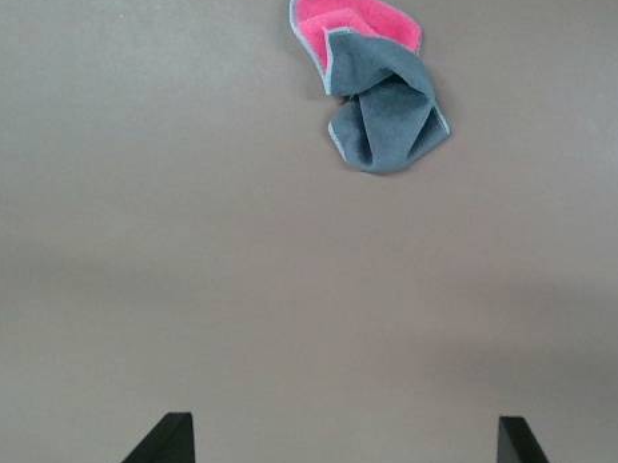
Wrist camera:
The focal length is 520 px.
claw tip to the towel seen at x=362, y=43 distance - 0.383 m
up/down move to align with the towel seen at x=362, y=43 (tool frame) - up 0.199 m
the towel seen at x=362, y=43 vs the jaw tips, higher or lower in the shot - higher
